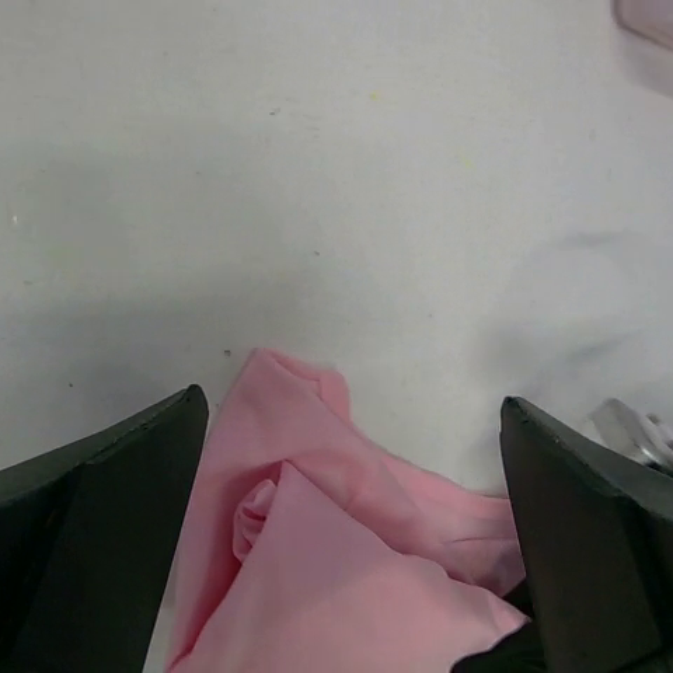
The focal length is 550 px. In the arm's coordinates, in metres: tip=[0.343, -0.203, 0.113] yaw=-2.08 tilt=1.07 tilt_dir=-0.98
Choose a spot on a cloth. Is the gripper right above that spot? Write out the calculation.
Cloth: at (349, 564)
Where the gripper would land: (202, 383)
Gap right in the picture ≈ 0.052 m
Gap up in the picture ≈ -0.076 m
Picture right, in the arm's axes = (cos(yaw), sin(yaw)) = (cos(-2.08), sin(-2.08)) = (-0.487, -0.873)
Picture up, in the arm's axes = (-sin(yaw), cos(yaw)) = (0.873, -0.487)
Move = gap right × picture right + gap up × picture up = 0.052 × (-0.487, -0.873) + (-0.076) × (0.873, -0.487) = (-0.092, -0.008) m
New position = tip + move = (0.343, -0.203) + (-0.092, -0.008) = (0.251, -0.211) m
Length of the move = √((-0.092)² + (-0.008)²) = 0.092 m
Lined up (within 0.02 m)? 0.092 ≥ 0.02, so no
